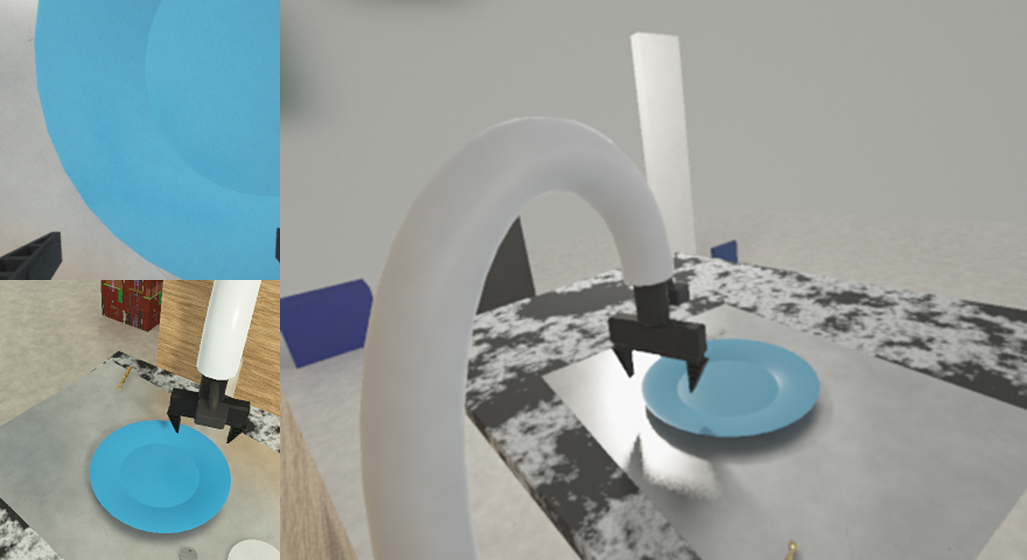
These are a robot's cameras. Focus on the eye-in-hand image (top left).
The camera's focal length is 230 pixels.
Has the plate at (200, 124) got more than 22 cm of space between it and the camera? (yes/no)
No.

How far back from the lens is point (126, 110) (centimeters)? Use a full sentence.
The estimated depth of point (126, 110) from the camera is 12.5 cm.

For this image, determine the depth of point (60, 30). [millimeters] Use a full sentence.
Relative to the camera, point (60, 30) sits at a depth of 116 mm.

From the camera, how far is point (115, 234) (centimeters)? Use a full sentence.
From the viewpoint of this photo, point (115, 234) is 12.4 cm away.

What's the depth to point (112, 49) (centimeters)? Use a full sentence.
Point (112, 49) is at a depth of 12.1 cm.

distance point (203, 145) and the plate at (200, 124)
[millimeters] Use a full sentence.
Measured in 3D, the distance from point (203, 145) to the plate at (200, 124) is 11 mm.

